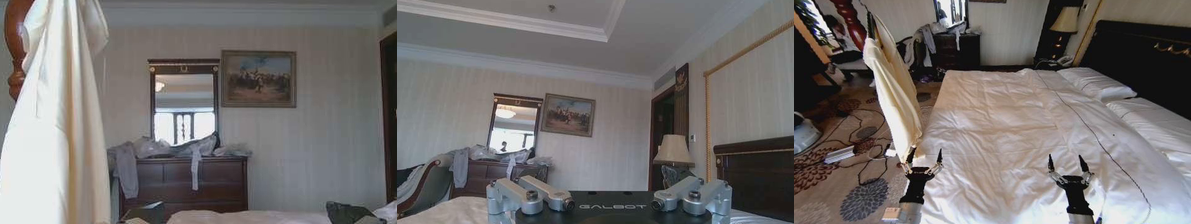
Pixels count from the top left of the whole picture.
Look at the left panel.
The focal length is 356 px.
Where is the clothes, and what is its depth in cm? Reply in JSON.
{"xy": [51, 177], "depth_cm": 40.8}
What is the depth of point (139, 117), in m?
3.711
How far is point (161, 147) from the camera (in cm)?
331.5
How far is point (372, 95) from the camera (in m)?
3.921
